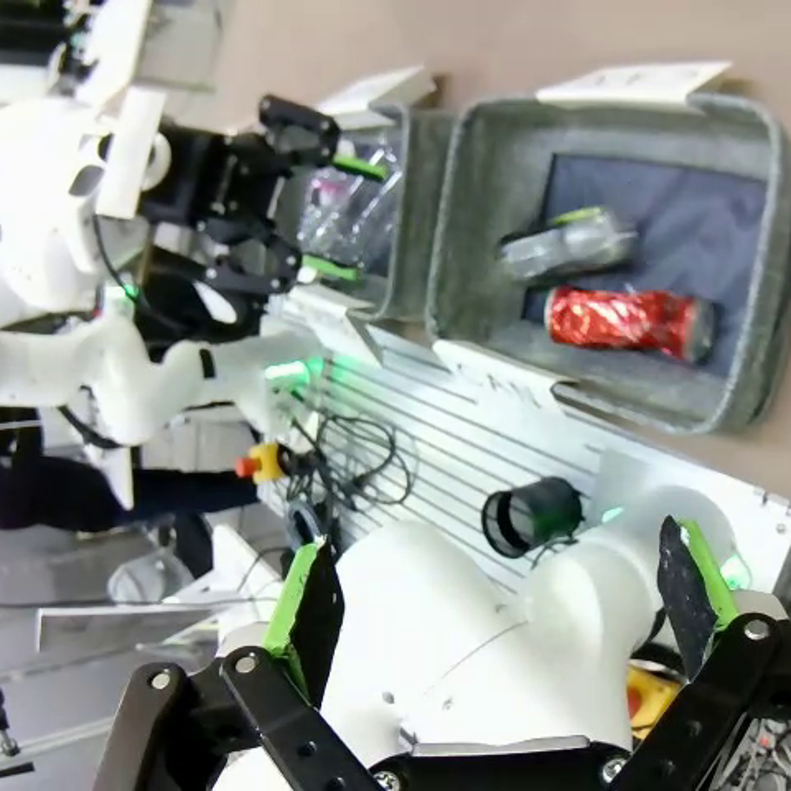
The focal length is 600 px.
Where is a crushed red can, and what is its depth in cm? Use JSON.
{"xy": [666, 322], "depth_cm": 44.8}
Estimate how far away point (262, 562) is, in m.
1.110
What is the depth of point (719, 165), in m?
0.425
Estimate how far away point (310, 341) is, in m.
1.100
